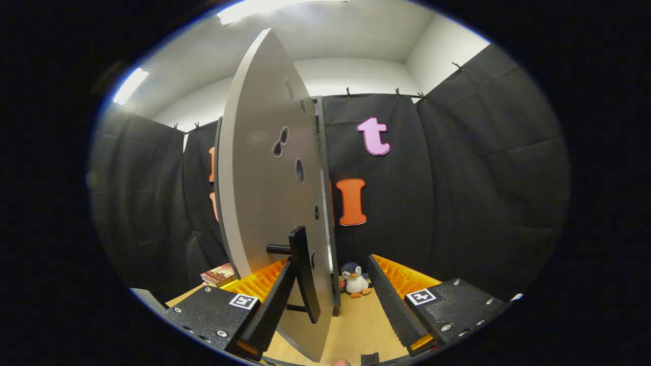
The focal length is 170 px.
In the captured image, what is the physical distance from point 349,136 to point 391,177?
1.227 feet

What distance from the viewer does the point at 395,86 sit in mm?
1081

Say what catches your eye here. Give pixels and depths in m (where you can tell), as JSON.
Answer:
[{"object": "small penguin plush", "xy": [354, 282], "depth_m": 0.641}, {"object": "grey shoe cabinet door", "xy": [264, 193]}]

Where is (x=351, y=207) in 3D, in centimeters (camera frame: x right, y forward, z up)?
(12.0, 93.4, -11.4)

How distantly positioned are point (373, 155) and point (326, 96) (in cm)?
56.7

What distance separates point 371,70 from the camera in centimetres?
109.6

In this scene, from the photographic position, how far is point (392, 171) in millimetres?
924

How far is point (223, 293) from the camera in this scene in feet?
0.215

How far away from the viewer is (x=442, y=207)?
2.757 feet

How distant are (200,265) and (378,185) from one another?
4.667 ft

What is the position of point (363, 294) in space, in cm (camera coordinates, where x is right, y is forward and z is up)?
(15.9, 63.4, -57.4)

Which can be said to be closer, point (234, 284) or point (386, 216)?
point (234, 284)

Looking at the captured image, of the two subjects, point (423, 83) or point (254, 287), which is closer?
point (254, 287)

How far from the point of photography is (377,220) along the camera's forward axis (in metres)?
0.927

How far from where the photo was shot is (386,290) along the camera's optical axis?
88 mm

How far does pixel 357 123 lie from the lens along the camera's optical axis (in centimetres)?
94.3

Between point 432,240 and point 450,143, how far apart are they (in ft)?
2.276

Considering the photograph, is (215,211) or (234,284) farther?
(215,211)
